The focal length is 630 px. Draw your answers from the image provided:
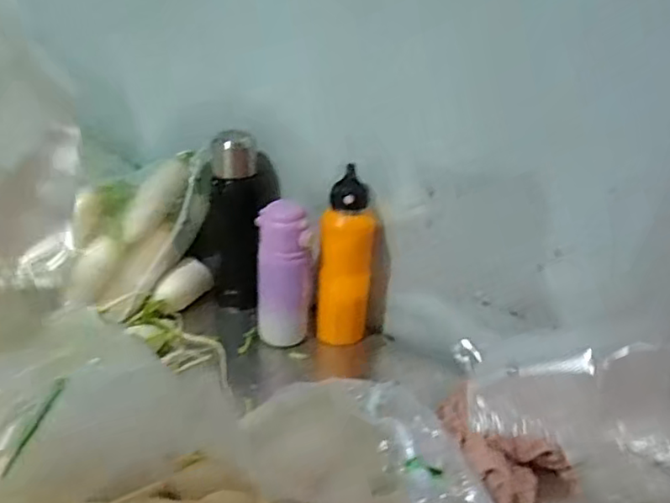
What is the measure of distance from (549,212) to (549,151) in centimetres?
7.8

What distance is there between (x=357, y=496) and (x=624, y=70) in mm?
480

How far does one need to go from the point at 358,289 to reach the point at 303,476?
36.2 centimetres

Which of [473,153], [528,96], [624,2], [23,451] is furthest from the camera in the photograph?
[473,153]

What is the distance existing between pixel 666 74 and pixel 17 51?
0.508 m

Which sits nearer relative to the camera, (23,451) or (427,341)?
(23,451)

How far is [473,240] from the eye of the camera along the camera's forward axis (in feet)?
2.771

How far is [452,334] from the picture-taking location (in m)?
0.916

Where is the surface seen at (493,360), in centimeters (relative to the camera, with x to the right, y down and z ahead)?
(22.7, 15.6, 89.2)

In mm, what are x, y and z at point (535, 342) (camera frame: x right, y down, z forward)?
(272, 123, 842)

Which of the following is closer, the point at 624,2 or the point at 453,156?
the point at 624,2

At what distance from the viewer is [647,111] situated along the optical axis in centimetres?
58.2

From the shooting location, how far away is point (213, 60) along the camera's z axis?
0.918 metres

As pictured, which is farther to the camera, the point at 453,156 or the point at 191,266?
the point at 191,266

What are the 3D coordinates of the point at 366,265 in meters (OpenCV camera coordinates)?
(0.047, 0.020, 0.915)

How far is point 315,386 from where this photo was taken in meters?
0.717

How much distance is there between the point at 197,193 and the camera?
3.256ft

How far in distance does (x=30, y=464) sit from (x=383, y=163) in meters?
0.558

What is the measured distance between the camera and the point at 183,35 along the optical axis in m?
0.908

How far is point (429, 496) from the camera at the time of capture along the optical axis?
1.776 ft

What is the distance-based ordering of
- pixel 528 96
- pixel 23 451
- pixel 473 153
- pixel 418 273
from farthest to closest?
pixel 418 273
pixel 473 153
pixel 528 96
pixel 23 451

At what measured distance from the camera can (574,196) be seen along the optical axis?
2.358 ft

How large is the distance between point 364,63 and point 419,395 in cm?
50.2
